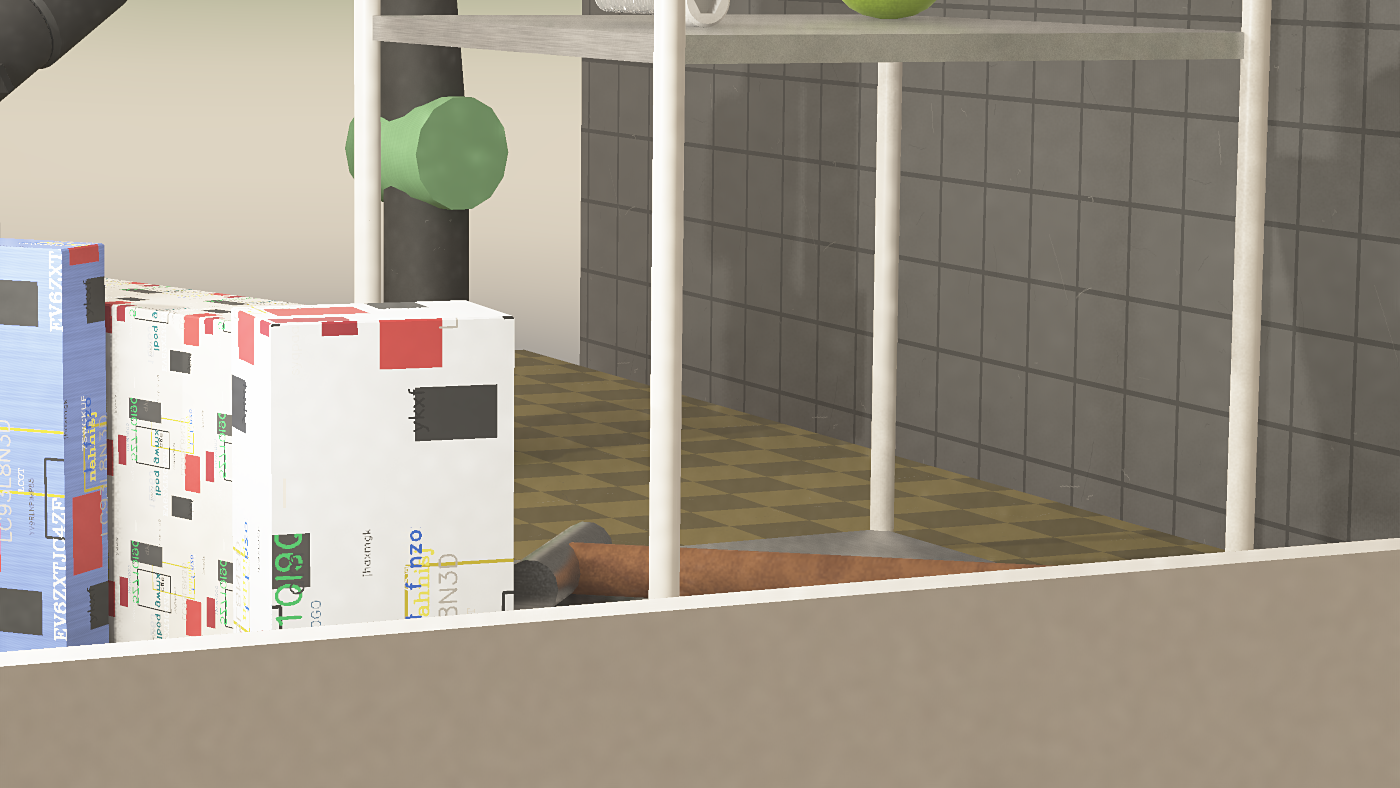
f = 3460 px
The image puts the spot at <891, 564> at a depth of 1.6 m.
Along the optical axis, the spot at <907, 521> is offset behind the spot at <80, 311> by 0.4 m.
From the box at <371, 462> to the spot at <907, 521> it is 0.6 m.
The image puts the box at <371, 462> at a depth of 1.4 m.
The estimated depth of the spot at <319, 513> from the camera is 1.4 m.
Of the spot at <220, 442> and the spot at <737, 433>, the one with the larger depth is the spot at <737, 433>.
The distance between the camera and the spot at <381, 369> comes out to 1.4 m.
